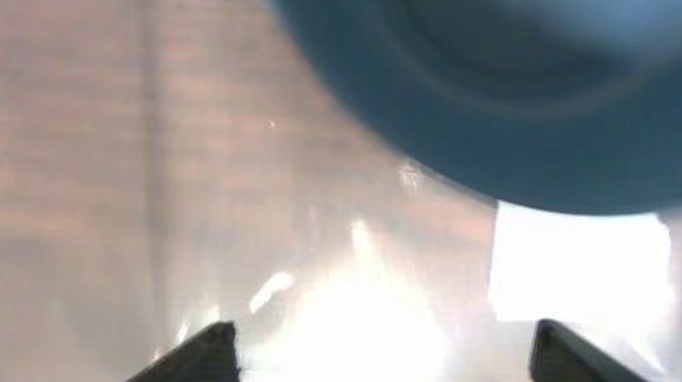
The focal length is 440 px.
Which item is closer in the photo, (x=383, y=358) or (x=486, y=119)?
(x=486, y=119)

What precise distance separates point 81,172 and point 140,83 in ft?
0.144

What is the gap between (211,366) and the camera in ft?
0.278

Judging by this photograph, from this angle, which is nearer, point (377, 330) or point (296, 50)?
point (296, 50)

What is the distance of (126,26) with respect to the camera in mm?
172

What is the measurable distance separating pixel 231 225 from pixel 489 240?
0.359 feet

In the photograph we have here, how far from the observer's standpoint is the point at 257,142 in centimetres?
17.9

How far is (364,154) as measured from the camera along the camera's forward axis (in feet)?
0.583

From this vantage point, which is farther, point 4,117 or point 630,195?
point 4,117

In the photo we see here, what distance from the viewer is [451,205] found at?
181mm

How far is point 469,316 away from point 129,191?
0.505ft

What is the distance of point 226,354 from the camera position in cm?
9.2

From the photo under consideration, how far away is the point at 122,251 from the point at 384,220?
0.361 ft

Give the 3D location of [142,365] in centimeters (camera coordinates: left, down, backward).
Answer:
(8.7, 7.7, -19.8)

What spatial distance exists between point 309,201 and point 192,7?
0.087 meters

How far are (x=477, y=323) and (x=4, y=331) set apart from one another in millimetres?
204

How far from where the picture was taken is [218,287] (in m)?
0.191

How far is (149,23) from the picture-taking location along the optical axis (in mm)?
171

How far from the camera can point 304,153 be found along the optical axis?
0.179m

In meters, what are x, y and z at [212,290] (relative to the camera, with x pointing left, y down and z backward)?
(0.054, 0.042, -0.191)

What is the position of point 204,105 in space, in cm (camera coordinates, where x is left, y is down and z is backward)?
(5.3, -3.4, -17.7)
